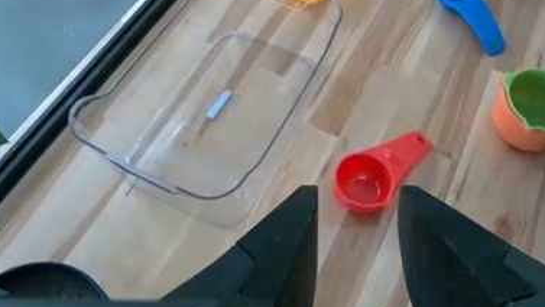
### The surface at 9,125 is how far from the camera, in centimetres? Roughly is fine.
I'd estimate 158 cm.

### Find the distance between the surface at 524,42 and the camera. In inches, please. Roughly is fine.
The surface at 524,42 sits about 23 in away.

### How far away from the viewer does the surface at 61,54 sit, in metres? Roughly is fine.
It's roughly 1.70 m from the lens.

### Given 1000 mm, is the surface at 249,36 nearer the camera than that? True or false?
True.

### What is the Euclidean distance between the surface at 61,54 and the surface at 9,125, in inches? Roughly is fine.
Roughly 12 in in a straight line.

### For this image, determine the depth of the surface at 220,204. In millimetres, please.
Depth: 492 mm.

